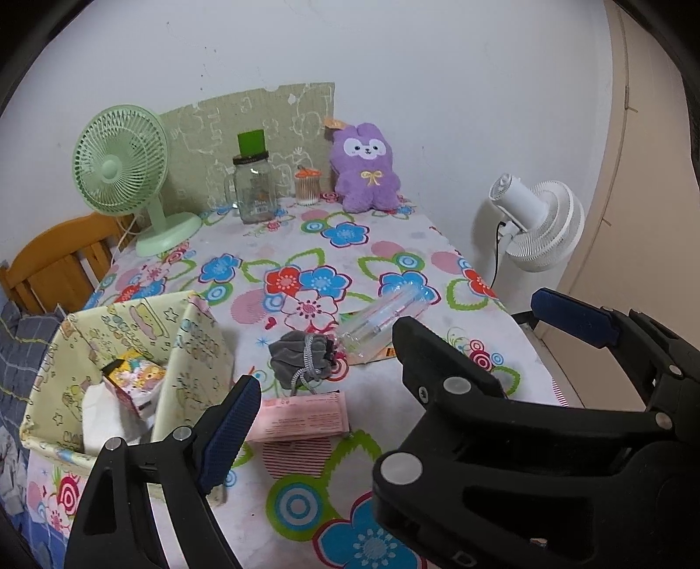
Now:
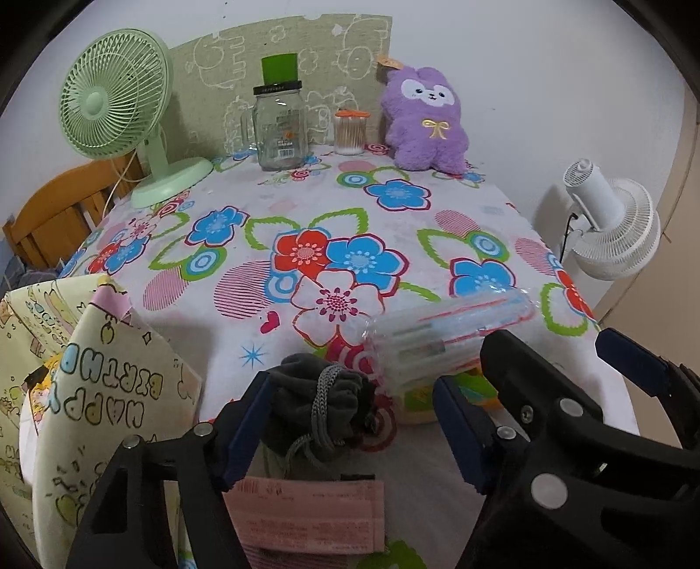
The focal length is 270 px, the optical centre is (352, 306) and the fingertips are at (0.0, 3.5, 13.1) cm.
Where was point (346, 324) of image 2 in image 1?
[315, 319]
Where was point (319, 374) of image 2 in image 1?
[305, 337]
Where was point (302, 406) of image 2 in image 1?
[297, 354]
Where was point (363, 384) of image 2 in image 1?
[328, 341]
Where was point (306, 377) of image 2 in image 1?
[297, 340]
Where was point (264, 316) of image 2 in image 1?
[266, 320]
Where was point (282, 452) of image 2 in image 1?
[288, 382]
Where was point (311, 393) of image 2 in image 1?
[301, 347]
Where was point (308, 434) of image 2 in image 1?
[302, 368]
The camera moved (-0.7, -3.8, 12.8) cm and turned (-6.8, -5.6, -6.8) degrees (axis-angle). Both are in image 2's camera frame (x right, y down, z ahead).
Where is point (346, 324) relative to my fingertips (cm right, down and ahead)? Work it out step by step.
Match in image 1: (315, 319)
Lens distortion: small
Without the rotation = (315, 319) rotated by (6.8, 5.6, 6.8) degrees = (342, 284)
Shift in y = 284 - 324 = -40 px
Pixels from centre = 284 - 306 = -22 px
Depth = (focal length × move down - pixels from centre × move ahead) / shift = (270 × (-3.8) - (-22) × 12.8) / (-40) = (-1026 - (-281.6)) / (-40) = -744.4 / (-40) = 18.6 cm
Right of the camera = (x - centre x) × depth / focal length = (346 - 352) × 18.6 / 270 = -0.4 cm
Down from the camera = (y - centre y) × depth / focal length = (324 - 306) × 18.6 / 270 = 1.2 cm
Offset = (right, down, depth) - fingertips = (-0.4, 1.2, 18.6) - (0.0, 3.5, 13.1) = (-0.4, -2.3, 5.5) cm
Between the fingers? no
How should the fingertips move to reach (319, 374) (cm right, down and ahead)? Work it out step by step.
Match in image 1: (305, 337)
Lens distortion: small
Without the rotation = (305, 337) rotated by (6.8, 5.6, 6.8) degrees = (331, 301)
Shift in y = 301 - 374 = -73 px
Pixels from centre = 301 - 306 = -5 px
Depth = (focal length × move down - pixels from centre × move ahead) / shift = (270 × (-3.8) - (-5) × 12.8) / (-73) = (-1026 - (-64)) / (-73) = -962 / (-73) = 13.2 cm
Right of the camera = (x - centre x) × depth / focal length = (319 - 352) × 13.2 / 270 = -1.6 cm
Down from the camera = (y - centre y) × depth / focal length = (374 - 306) × 13.2 / 270 = 3.3 cm
Offset = (right, down, depth) - fingertips = (-1.6, 3.3, 13.2) - (0.0, 3.5, 13.1) = (-1.6, -0.2, 0.1) cm
Between the fingers? yes
